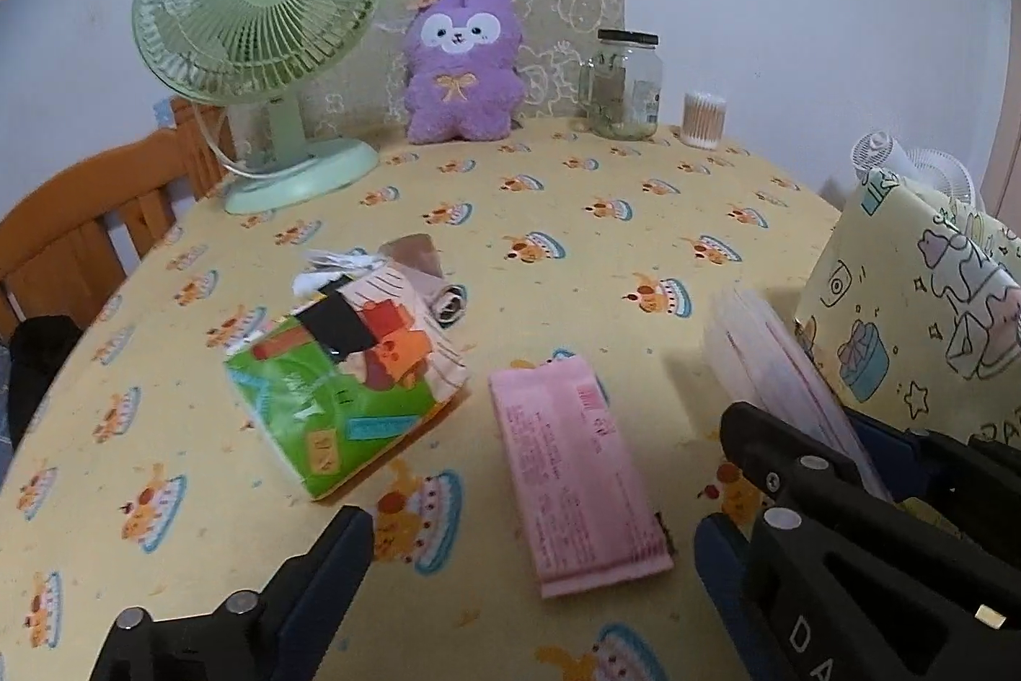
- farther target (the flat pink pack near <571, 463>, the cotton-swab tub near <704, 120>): The cotton-swab tub.
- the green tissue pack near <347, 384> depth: 0.132 m.
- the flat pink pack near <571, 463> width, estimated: 0.039 m.
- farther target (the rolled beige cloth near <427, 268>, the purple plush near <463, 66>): The purple plush.
